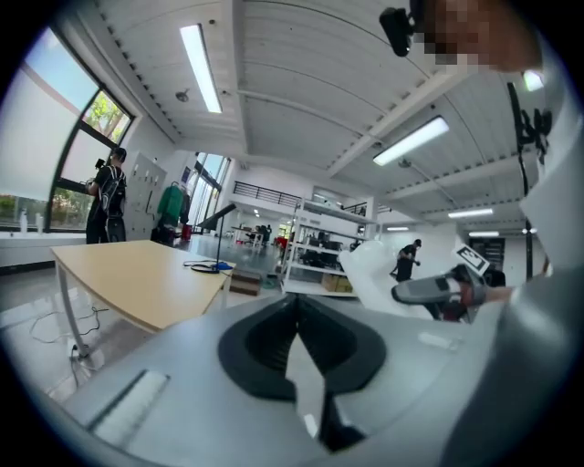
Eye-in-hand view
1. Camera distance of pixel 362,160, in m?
Close to 2.311m.
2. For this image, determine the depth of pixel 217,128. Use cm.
202.8cm.
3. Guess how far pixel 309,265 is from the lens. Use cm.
Around 262.0cm.
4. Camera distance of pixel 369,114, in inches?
Maybe 51.2in.
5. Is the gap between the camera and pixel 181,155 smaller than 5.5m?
yep
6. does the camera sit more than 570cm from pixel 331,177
nope
